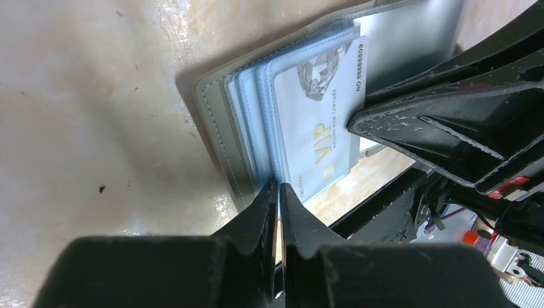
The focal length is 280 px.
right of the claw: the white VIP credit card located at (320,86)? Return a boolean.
True

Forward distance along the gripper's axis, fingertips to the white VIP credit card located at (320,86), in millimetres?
26 mm forward.

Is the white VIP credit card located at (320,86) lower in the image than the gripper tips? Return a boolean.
False.

